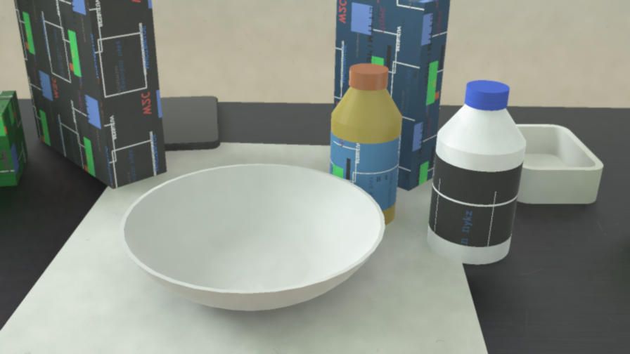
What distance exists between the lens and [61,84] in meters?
0.620

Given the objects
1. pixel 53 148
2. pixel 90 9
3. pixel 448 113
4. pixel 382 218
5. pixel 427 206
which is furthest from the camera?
pixel 448 113

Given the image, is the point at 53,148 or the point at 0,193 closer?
the point at 0,193

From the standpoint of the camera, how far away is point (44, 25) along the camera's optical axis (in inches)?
23.99

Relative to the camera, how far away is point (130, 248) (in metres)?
0.434

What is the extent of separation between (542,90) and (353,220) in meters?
0.663

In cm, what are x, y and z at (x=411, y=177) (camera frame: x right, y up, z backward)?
(8.8, 0.0, -60.2)

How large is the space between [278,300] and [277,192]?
0.520 ft

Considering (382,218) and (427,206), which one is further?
(427,206)

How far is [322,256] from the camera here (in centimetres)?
49.5

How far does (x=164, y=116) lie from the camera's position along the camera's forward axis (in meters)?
0.751

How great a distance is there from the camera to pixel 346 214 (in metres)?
0.509

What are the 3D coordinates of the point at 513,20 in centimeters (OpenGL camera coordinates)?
(30.0, 23.6, -100.4)

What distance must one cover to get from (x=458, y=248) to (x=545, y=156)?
235mm

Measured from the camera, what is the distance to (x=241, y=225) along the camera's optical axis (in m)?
0.530

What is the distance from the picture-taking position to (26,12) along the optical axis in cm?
63.3

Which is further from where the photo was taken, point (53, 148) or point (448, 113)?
point (448, 113)

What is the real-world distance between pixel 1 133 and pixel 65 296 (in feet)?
0.673

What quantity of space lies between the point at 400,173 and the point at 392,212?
2.53 inches

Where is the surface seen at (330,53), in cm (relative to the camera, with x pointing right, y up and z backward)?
(2.3, 19.1, -102.7)

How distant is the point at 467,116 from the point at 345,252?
13.1 cm

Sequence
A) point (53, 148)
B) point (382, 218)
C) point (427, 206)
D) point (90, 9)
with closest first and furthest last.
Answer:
point (382, 218) < point (90, 9) < point (427, 206) < point (53, 148)

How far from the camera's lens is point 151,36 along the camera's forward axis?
57.9 cm
